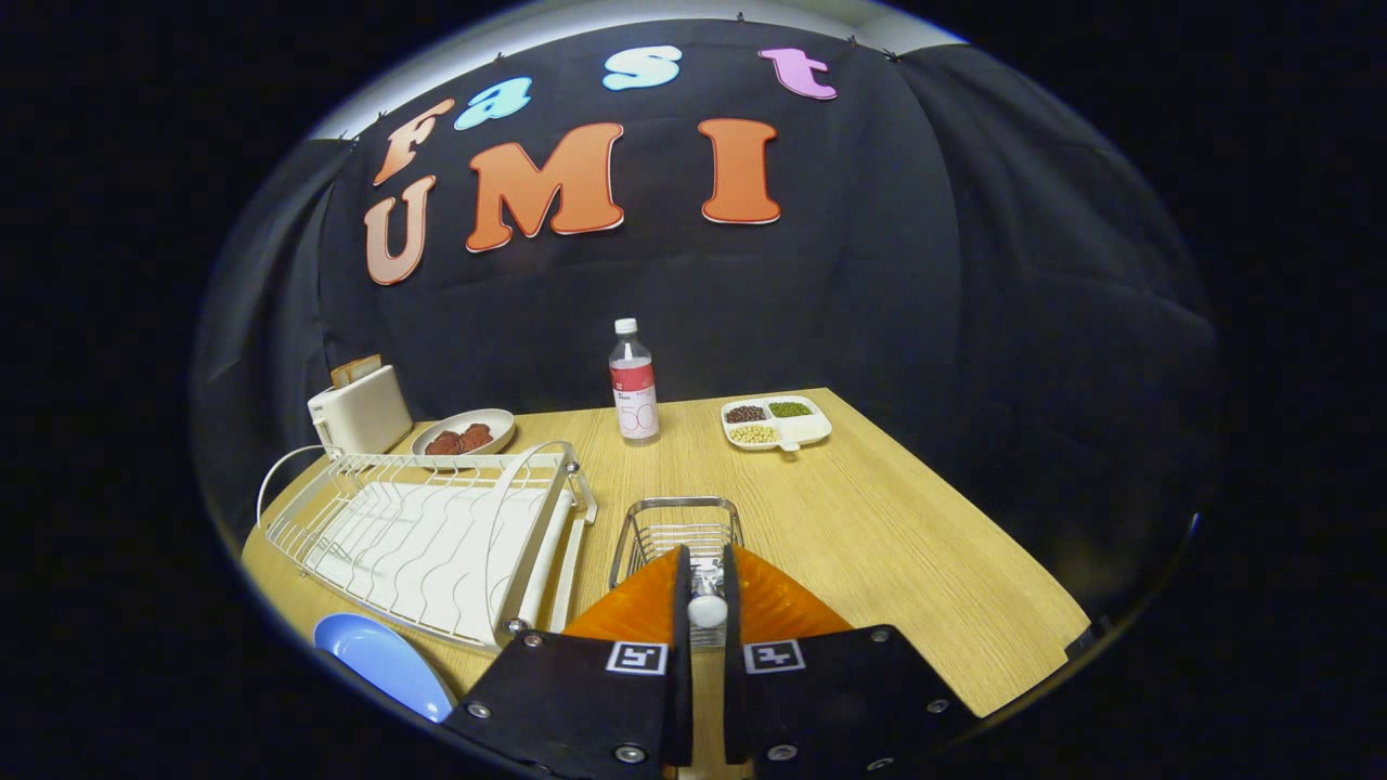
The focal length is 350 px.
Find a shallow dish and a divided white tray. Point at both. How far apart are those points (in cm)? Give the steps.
Shallow dish: pixel (466, 431), depth ≈ 51.5 cm
Divided white tray: pixel (776, 423), depth ≈ 49.4 cm
Offset across the image ≈ 51.2 cm
Depth offset = 51.5 - 49.4 = 2.1 cm
Total distance = √(offset across the image² + depth offset²) = √(51.2² + 2.1²) = 51.2 cm
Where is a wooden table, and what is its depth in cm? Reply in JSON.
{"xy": [920, 541], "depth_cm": 25.5}
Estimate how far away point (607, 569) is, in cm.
26.4
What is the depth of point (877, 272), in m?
0.633
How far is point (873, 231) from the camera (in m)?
0.600
